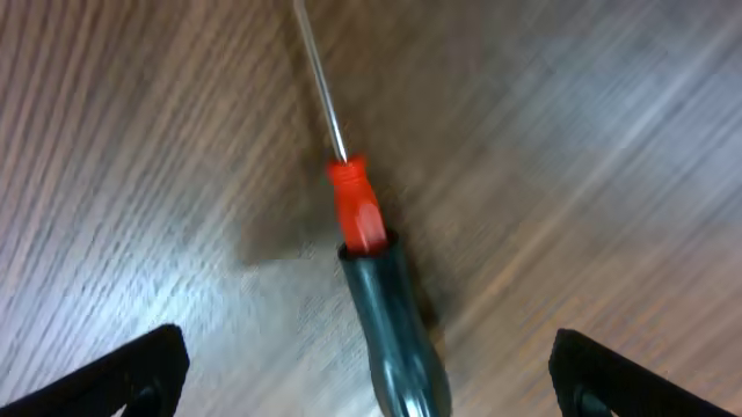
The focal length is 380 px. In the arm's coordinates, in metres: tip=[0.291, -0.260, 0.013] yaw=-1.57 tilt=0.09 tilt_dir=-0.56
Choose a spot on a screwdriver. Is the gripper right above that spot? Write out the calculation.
Screwdriver: pixel (377, 278)
Going straight down, the gripper lands at: (365, 319)
Gap right in the image ≈ 0.004 m
Gap up in the image ≈ 0.013 m
Image right, in the arm's axes = (cos(yaw), sin(yaw)) = (cos(-1.57), sin(-1.57)) = (0.001, -1.000)
Image up, in the arm's axes = (-sin(yaw), cos(yaw)) = (1.000, 0.001)
Move = gap right · image right + gap up · image up = 0.004 · (0.001, -1.000) + 0.013 · (1.000, 0.001) = (0.013, -0.004) m
New position = tip + move = (0.291, -0.260) + (0.013, -0.004) = (0.304, -0.264) m
Length of the move = √(0.013² + (-0.004)²) = 0.014 m
Lined up (within 0.02 m)? 0.014 < 0.02, so yes
